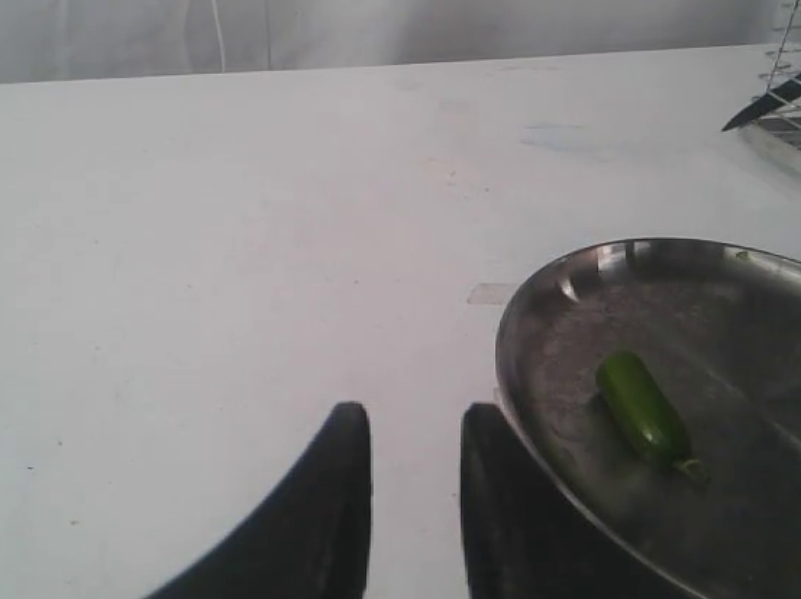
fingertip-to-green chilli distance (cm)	22.2
